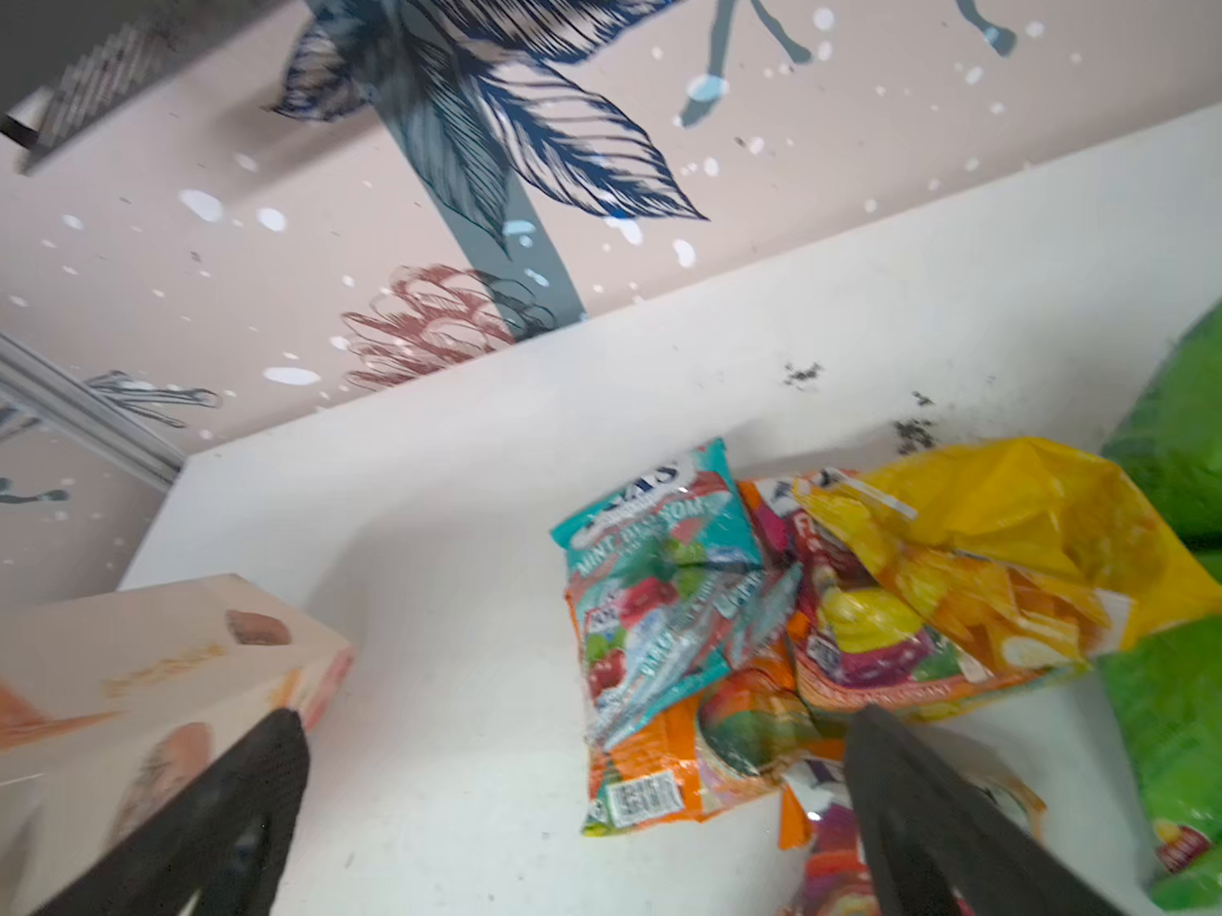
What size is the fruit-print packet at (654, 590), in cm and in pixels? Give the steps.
Physical size ≈ 12.3 cm
Opposite edges: (619, 488), (690, 694)
Apparent size = √((690 - 619)² + (694 - 488)²) = 218 px
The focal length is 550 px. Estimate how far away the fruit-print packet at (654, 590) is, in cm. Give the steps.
Distance = focal length · physical size / apparent size = 550 · 12.3 / 218 = 31.0 cm
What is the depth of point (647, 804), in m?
0.27
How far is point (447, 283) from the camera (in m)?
0.56
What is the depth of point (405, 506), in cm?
51.5
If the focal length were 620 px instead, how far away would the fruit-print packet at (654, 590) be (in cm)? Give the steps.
Distance = focal length · physical size / apparent size = 620 · 12.3 / 218 = 35.0 cm
